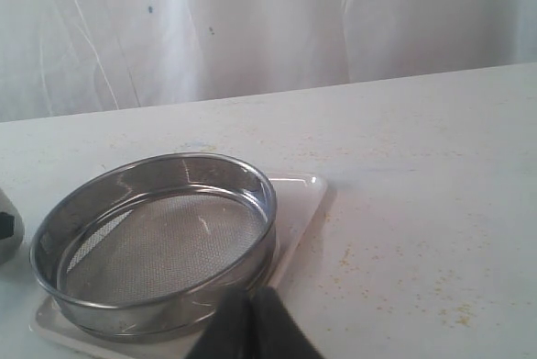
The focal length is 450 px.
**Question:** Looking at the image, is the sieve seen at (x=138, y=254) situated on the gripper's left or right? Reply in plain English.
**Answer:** In this image, the sieve seen at (x=138, y=254) sits on the gripper's left.

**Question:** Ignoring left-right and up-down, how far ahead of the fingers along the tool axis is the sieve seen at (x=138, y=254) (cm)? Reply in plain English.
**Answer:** Along the tool axis, the sieve seen at (x=138, y=254) sits beyond the tool tip by 28.0 centimetres.

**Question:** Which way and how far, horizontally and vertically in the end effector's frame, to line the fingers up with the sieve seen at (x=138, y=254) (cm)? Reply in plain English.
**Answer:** The in-plane displacement from the gripper axis to the sieve seen at (x=138, y=254) amounts to 9.6 centimetres left and 12.1 centimetres down.

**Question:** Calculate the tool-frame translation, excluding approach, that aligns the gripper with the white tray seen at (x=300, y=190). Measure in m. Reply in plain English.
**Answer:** The alignment correction needed for the white tray seen at (x=300, y=190) in the gripper frame is 0.062 metres right and 0.079 metres down.

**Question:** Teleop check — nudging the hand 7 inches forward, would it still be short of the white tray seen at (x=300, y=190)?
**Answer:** yes

